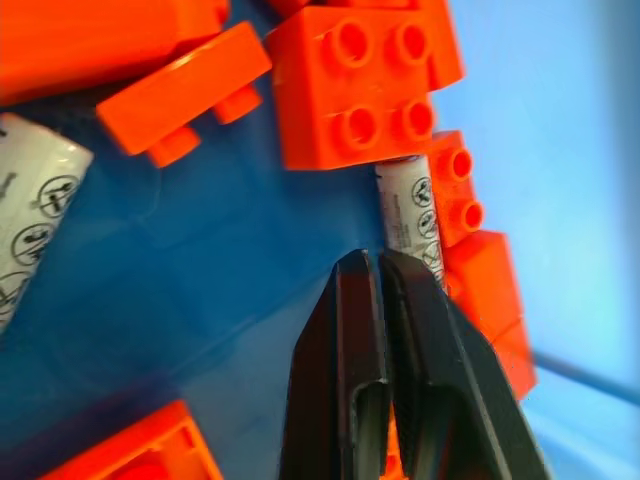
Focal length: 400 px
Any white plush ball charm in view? no
